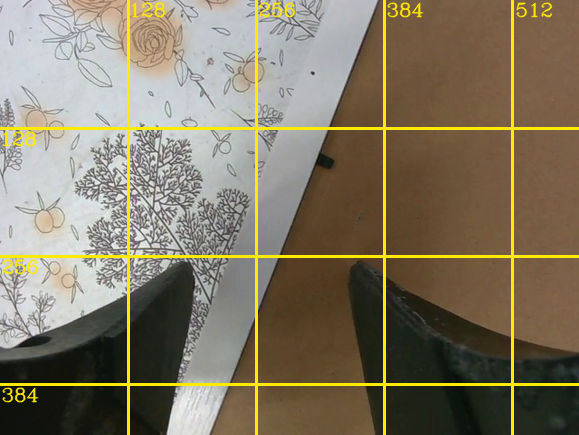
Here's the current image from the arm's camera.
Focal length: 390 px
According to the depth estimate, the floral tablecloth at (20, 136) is 18.1 cm from the camera.
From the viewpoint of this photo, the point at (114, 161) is 17.9 cm away.
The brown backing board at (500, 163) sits 15.5 cm from the camera.
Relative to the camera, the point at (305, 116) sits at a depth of 15.5 cm.
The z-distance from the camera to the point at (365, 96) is 15.9 cm.
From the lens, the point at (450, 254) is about 15.4 cm away.
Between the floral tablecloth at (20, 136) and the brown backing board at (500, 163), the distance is 21.3 cm.
